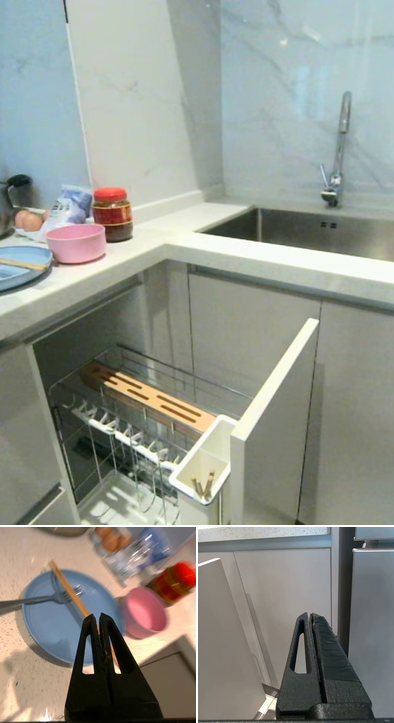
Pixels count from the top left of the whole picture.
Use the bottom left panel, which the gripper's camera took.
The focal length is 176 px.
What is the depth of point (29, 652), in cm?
28.7
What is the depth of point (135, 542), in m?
0.45
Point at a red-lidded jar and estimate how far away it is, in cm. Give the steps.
Location: (175, 581)
Edges: (164, 570), (184, 596)
Size in the image = √((184 - 164)² + (596 - 570)²) = 33 px
True size ≈ 8.1 cm
Distance = focal length · true size / size in the image = 176 · 8.1 / 33 = 43.2 cm
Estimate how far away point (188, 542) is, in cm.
40.8
